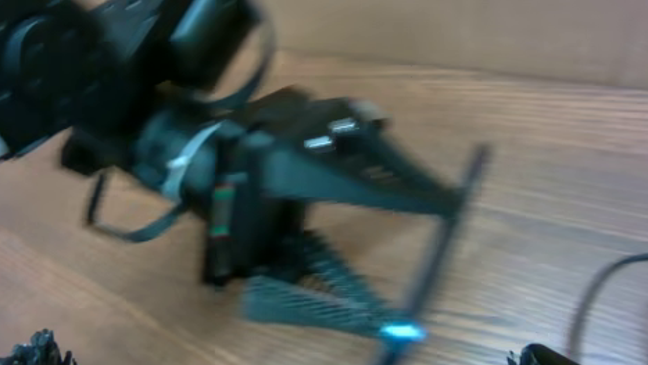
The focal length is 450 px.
Pick the farther one: point <235, 53> or point <258, 287>.
point <235, 53>
Point <493, 156> further away than point <111, 156>?
Yes.
How far is point <254, 330> from where the picture was taken, in m? Round it. Leave out the unit.
0.41
Tell me the distance from the viewpoint to point <623, 199>. Give it in m. Round it. Leave out the unit.
0.39
